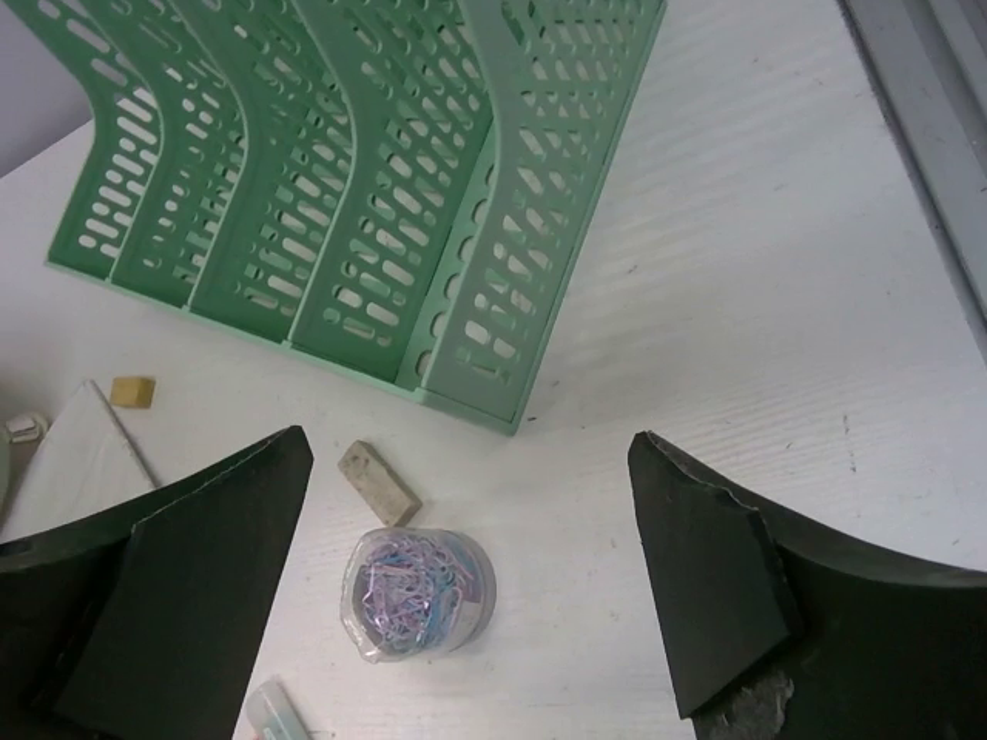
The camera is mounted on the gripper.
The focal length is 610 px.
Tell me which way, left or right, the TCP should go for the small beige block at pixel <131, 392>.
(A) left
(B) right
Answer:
(A)
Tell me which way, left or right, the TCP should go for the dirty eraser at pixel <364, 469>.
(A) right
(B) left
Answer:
(B)
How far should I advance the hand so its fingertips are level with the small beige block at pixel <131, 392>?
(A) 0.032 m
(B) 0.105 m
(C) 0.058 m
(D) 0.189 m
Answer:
(D)
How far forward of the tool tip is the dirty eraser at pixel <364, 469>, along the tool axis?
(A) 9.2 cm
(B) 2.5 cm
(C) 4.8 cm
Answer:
(A)
